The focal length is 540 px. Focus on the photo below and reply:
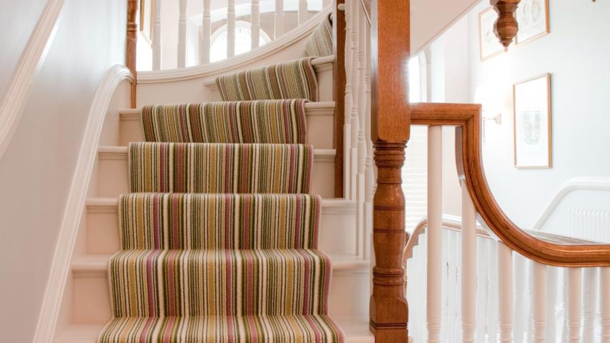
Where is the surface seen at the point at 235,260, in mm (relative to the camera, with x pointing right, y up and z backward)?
(-203, -260, -1578)

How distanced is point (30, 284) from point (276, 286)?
25.4 inches

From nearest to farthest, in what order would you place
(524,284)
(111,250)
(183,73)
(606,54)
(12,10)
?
(12,10) → (524,284) → (111,250) → (183,73) → (606,54)

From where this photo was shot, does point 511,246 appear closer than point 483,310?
Yes

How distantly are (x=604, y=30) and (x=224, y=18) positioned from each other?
17.4ft

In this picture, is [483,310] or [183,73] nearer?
[483,310]

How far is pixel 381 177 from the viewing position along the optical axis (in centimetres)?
136

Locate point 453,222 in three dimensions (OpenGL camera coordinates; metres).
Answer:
(0.56, -0.19, -2.05)

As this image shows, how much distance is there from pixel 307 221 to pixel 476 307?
67 centimetres

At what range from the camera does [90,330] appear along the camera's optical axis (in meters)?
1.47

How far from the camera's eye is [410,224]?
5918 mm

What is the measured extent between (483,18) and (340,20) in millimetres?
4153

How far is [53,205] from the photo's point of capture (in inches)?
58.7

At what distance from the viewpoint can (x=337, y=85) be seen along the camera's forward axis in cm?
210

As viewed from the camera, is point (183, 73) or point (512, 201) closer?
point (183, 73)

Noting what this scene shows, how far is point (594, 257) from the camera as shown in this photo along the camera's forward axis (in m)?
1.36

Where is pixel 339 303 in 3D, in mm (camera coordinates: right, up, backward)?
(105, -403, -1652)

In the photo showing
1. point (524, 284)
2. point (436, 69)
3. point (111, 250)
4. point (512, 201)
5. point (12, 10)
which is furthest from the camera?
point (436, 69)

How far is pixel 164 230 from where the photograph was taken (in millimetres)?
1745

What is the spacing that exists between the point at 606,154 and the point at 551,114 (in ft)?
2.51

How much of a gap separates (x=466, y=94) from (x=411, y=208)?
145 centimetres

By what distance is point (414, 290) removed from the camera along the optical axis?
86.0 inches

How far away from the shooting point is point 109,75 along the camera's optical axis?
2225 mm
